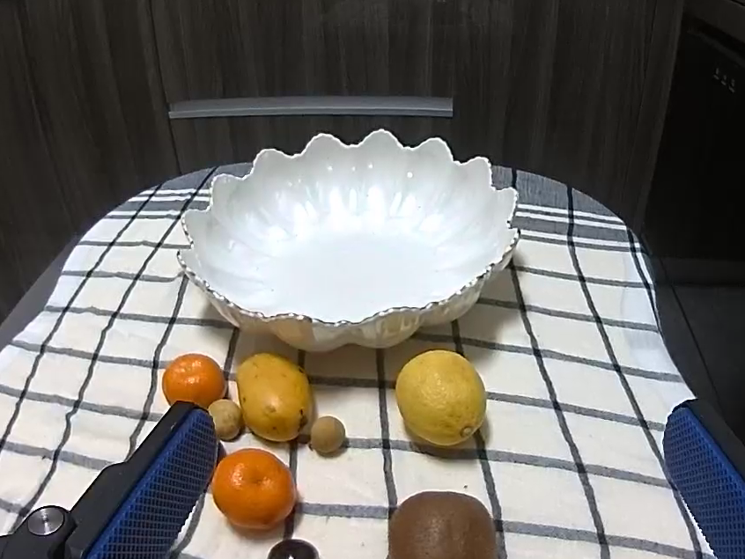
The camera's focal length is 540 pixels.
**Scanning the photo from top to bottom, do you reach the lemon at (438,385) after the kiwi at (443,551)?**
no

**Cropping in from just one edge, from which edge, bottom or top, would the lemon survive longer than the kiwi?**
bottom

